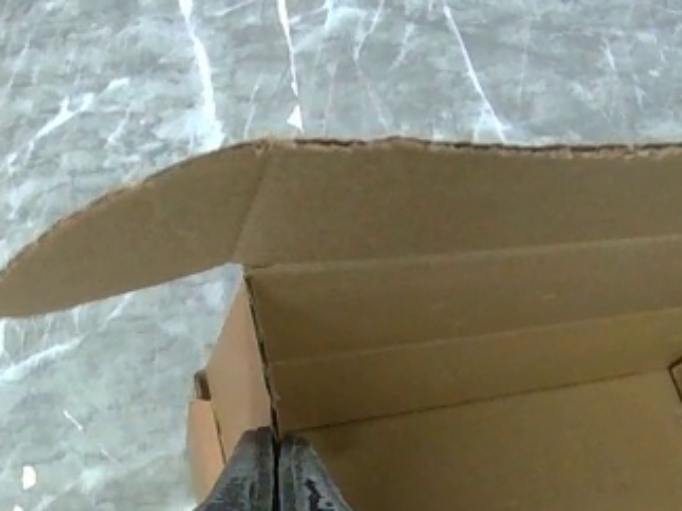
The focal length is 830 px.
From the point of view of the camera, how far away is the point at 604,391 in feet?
0.95

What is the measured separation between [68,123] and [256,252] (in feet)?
0.65

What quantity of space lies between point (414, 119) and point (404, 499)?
5.98 inches

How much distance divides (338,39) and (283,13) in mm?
25

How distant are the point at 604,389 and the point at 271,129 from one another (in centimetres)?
15.5

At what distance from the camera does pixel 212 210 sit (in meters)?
0.12

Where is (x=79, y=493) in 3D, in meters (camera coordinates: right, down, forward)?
(-0.082, 0.074, 0.246)

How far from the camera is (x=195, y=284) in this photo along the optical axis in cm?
28.7

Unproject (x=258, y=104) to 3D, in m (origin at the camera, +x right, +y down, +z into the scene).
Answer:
(-0.032, -0.057, 0.326)

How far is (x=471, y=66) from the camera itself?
1.165ft

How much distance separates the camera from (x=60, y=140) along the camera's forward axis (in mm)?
303

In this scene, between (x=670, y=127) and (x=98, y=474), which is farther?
(x=670, y=127)

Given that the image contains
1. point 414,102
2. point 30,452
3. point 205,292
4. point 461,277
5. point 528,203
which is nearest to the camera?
point 528,203

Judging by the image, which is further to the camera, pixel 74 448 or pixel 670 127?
pixel 670 127

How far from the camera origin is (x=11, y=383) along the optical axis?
0.26m

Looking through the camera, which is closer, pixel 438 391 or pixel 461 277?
pixel 461 277

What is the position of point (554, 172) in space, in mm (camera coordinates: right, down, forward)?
(31, -12, 124)

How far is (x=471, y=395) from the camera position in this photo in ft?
0.88

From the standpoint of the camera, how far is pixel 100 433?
0.26 metres

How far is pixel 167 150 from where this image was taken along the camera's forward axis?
309 millimetres

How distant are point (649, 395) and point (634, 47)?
162 millimetres

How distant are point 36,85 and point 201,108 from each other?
6.2 cm

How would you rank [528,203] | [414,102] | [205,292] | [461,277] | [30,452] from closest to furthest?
[528,203] → [461,277] → [30,452] → [205,292] → [414,102]
